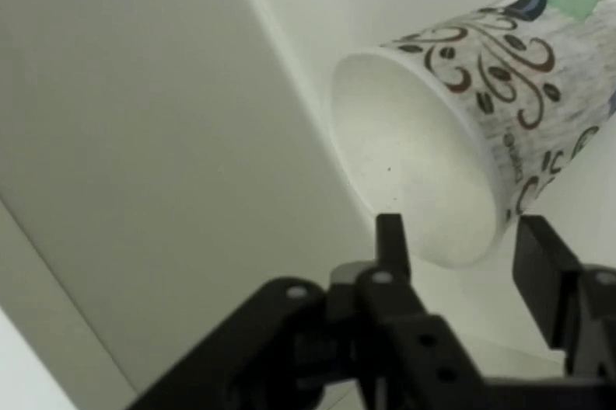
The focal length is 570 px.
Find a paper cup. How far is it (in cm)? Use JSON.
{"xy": [474, 102], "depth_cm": 16.9}
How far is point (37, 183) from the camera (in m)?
0.38
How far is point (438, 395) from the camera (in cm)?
8.2
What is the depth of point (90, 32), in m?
0.39
